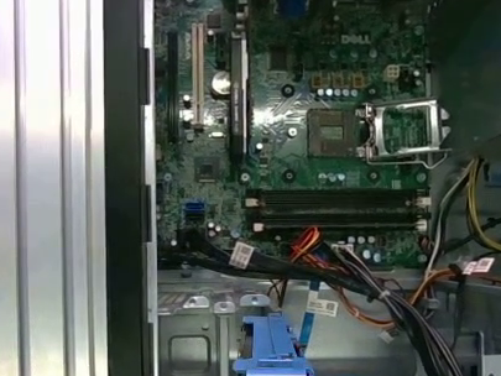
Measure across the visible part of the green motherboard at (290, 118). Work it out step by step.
Physical size: about 20.8 cm
Edge pixels: (285, 252), (295, 15)
Apparent size = sqrt((295 - 285)^2 + (252 - 15)^2) = 237 px
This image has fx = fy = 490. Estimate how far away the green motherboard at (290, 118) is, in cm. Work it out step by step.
Distance from the camera = focal length * physical size / apparent size = 490 * 20.8 / 237 = 43.0 cm
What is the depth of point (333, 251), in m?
0.387
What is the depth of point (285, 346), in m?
0.171
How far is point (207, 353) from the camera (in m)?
0.439
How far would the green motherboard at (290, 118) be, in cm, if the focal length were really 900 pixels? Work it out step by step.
Distance from the camera = focal length * physical size / apparent size = 900 * 20.8 / 237 = 79.0 cm
